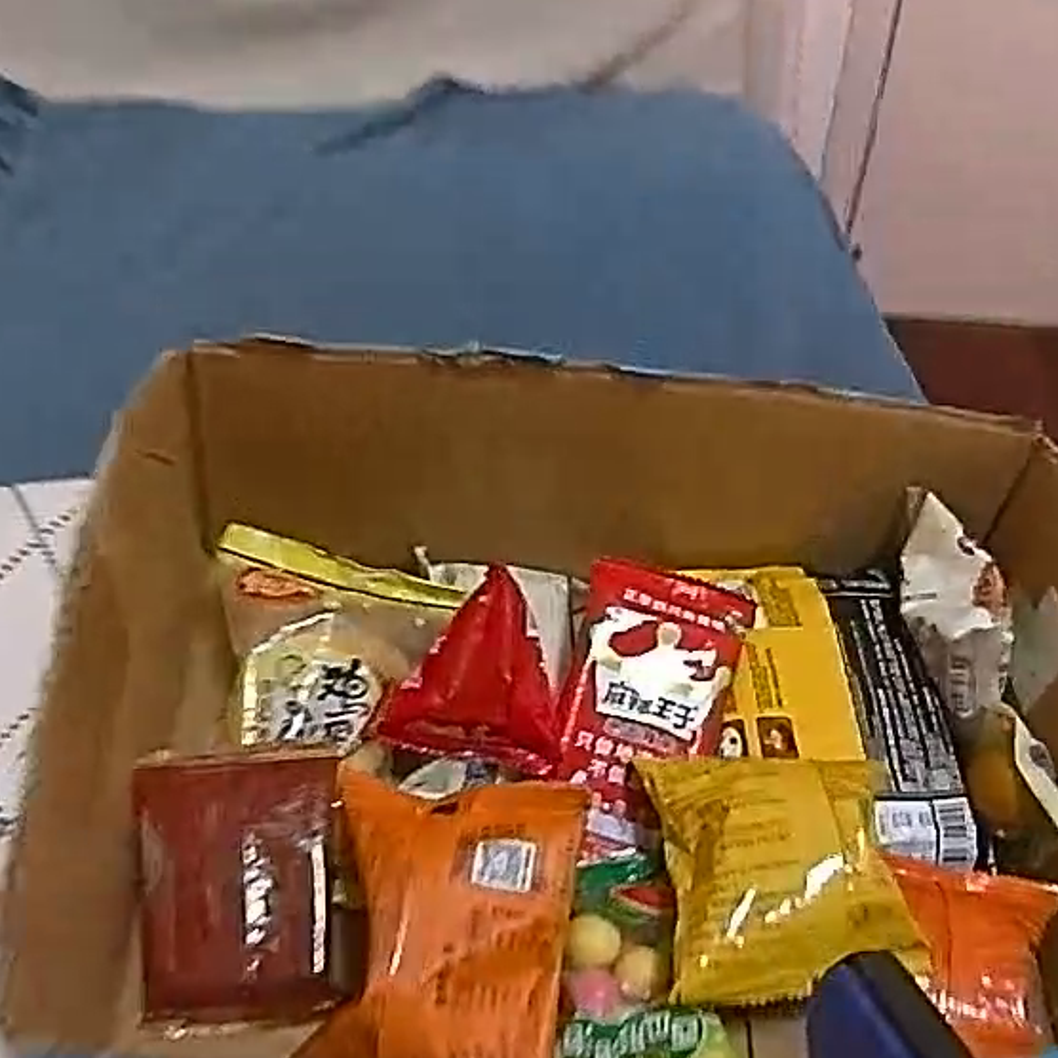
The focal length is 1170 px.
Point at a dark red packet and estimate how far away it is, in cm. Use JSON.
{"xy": [240, 908], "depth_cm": 34.5}
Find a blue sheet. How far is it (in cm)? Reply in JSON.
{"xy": [364, 233], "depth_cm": 126.9}
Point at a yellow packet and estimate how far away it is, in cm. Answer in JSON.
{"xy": [773, 880], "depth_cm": 31.3}
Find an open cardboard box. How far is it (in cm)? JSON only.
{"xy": [554, 432], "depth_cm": 40.9}
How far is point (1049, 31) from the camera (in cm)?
147.2
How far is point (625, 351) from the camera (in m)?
1.13
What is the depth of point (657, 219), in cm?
127.9
